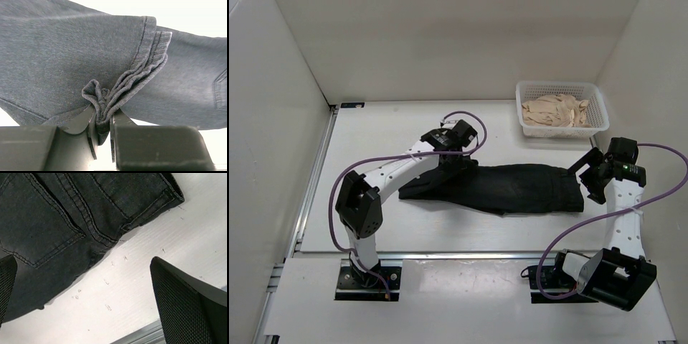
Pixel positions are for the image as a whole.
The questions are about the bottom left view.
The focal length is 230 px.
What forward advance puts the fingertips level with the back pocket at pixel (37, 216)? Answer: 11.5 centimetres
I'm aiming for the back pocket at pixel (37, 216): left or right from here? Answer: left
